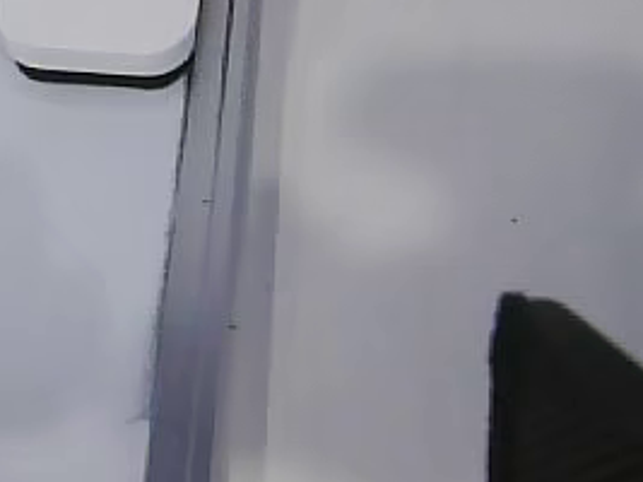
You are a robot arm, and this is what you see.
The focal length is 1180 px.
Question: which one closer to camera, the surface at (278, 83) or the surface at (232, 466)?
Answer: The surface at (232, 466).

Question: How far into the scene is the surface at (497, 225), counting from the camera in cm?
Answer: 36.2 cm.

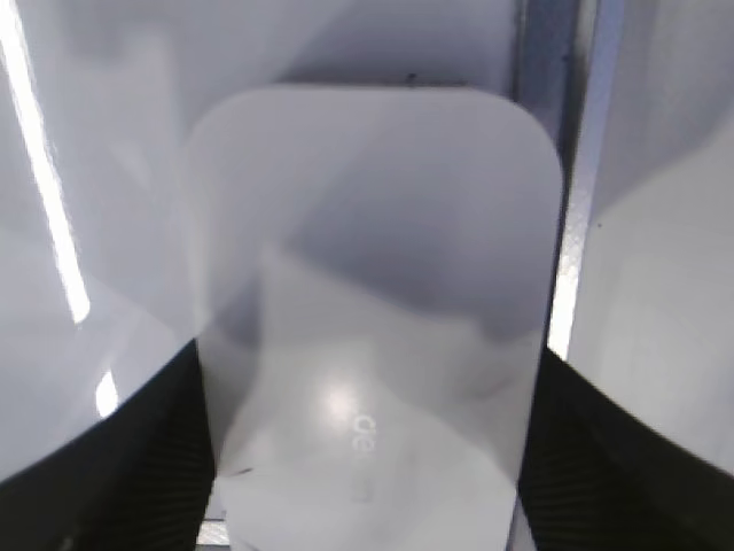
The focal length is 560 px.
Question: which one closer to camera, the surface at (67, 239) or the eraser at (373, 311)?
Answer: The eraser at (373, 311).

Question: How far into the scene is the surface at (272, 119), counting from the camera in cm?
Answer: 9.1 cm.

